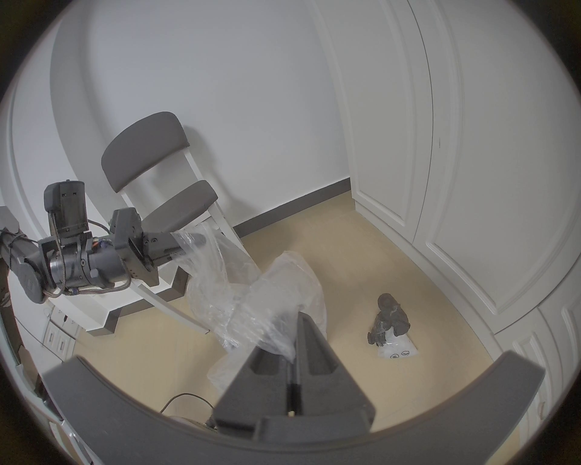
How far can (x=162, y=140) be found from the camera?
1.497 feet

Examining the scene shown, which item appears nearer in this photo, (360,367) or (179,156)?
(360,367)

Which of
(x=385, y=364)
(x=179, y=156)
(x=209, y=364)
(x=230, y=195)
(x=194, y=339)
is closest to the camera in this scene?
(x=385, y=364)

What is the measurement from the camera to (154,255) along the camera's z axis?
0.437 feet

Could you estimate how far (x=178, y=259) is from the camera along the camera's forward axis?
14.5cm

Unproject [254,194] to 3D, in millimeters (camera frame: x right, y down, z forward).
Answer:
(-197, -213, 845)

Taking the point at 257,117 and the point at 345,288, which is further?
the point at 257,117

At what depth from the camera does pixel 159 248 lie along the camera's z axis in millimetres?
136

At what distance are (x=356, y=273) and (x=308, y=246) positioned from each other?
26.6cm

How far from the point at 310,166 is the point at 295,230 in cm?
36.9

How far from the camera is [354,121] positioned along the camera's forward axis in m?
0.471

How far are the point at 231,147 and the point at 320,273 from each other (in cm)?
70.0

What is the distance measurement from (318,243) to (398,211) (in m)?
0.382

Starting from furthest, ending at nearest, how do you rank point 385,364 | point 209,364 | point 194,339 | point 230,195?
1. point 230,195
2. point 194,339
3. point 209,364
4. point 385,364

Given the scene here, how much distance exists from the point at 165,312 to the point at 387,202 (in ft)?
2.899

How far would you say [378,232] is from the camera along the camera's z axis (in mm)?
673

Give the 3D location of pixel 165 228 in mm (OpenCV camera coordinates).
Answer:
(-305, -11, 319)

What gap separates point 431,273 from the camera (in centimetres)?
42.0

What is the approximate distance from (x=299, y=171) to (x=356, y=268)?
1.917ft

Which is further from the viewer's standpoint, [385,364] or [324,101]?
[324,101]

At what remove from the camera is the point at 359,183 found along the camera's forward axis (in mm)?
658

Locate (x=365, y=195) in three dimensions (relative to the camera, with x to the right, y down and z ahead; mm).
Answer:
(342, -170, 663)

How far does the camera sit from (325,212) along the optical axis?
91.1 cm
